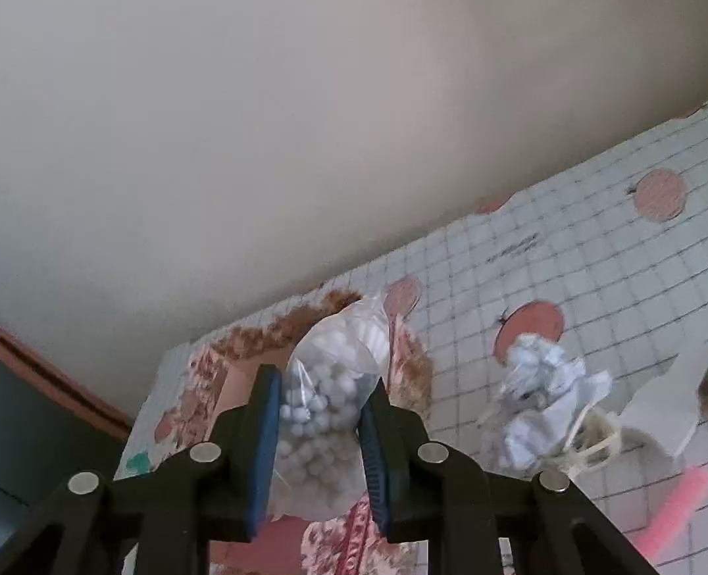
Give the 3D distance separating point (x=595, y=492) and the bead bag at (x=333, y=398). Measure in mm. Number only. 238
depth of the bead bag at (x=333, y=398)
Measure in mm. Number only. 108
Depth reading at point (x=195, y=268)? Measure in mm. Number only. 708
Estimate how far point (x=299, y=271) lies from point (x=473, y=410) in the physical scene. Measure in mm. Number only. 426
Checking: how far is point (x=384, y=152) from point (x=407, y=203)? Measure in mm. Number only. 85
